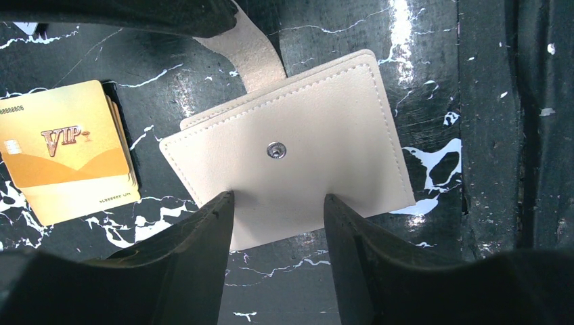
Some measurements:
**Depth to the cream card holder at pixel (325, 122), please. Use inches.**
5.1in or so.

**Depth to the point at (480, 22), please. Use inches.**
5.2in or so.

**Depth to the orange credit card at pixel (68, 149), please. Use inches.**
6.7in or so.

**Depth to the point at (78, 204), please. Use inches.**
7.4in or so.

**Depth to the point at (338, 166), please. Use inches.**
5.4in or so.

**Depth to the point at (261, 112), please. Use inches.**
5.1in or so.

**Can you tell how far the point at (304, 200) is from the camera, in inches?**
5.7in.

